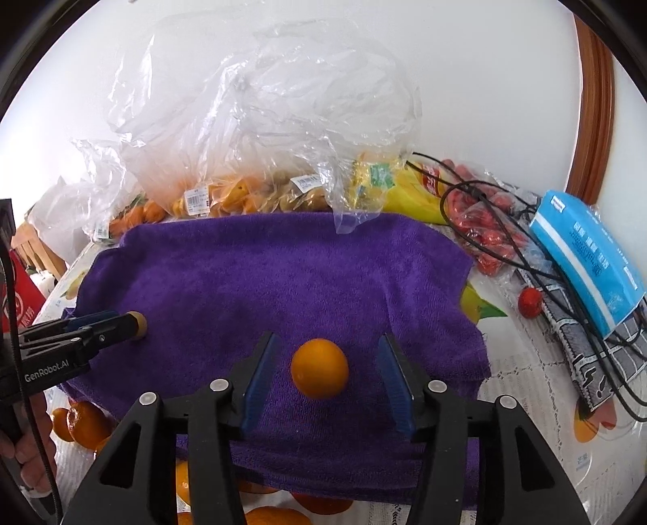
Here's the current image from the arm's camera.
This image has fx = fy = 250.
In this image, the depth of pixel (172, 281) is roughly 9 inches.
Out of pixel (346, 202) and pixel (393, 369), closest to the camera is pixel (393, 369).
Comparing pixel (508, 355) and pixel (234, 116), the more distant object is pixel (234, 116).
The distance between the lens and pixel (121, 242) is 9 inches.
Pixel (542, 296) sits 6 inches from the camera.
distance from pixel (346, 202) to pixel (172, 281) is roughly 8 inches
